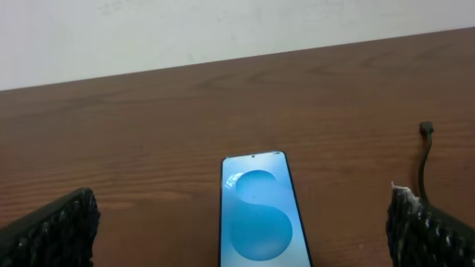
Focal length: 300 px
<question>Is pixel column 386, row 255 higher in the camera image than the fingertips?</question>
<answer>no</answer>
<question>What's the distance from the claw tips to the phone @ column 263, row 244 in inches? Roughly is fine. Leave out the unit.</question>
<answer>7</answer>
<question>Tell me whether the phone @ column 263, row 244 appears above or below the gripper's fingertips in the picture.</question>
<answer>below</answer>
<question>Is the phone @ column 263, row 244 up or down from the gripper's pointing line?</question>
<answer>down</answer>
